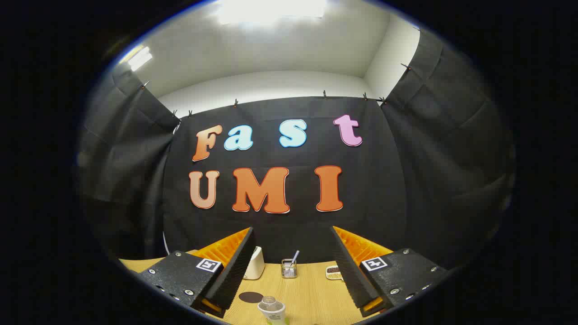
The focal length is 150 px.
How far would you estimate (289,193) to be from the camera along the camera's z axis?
785 millimetres

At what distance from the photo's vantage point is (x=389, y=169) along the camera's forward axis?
770mm

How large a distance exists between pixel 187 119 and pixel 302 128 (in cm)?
124.3

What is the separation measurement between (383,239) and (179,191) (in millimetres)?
1437

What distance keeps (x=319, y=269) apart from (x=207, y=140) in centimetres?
123.2

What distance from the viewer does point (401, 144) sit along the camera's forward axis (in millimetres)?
777

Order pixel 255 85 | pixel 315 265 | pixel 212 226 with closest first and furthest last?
pixel 315 265
pixel 212 226
pixel 255 85

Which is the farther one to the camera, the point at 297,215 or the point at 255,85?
the point at 255,85

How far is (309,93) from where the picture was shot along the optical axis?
149.5 cm

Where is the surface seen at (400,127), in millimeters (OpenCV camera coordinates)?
(738, -324, 776)

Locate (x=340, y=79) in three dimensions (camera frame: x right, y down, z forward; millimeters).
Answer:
(657, -1394, 1603)

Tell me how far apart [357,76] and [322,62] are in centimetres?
60.1

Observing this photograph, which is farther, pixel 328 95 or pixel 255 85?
pixel 255 85

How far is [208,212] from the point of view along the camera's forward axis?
0.80 metres

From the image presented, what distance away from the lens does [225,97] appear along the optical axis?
1.48 m

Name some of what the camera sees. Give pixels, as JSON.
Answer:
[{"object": "wooden table", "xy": [311, 293]}, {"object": "dark round coaster", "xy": [251, 297]}, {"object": "glass cup", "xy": [272, 311]}]

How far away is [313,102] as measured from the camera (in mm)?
1001

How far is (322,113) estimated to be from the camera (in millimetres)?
951
